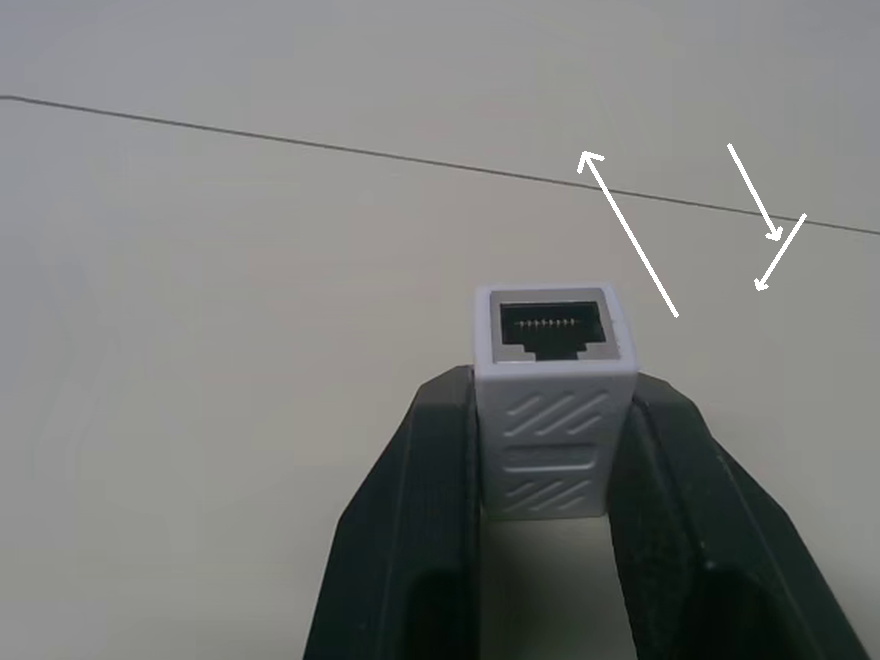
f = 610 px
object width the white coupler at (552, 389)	2.0 centimeters
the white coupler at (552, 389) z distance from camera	7.8 centimeters
